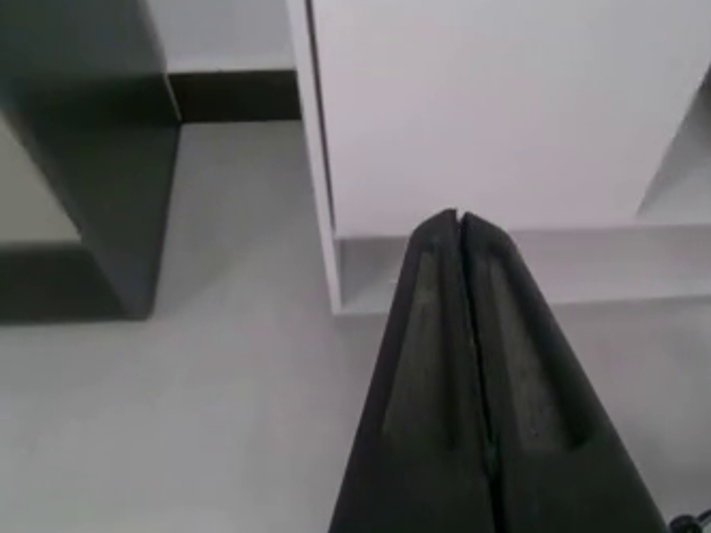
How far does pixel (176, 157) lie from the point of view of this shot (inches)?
28

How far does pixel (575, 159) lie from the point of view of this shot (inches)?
17

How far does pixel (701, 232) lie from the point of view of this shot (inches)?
24

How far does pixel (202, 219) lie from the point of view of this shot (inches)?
26

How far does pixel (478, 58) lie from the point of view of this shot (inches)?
15

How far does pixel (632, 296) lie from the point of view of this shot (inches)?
23

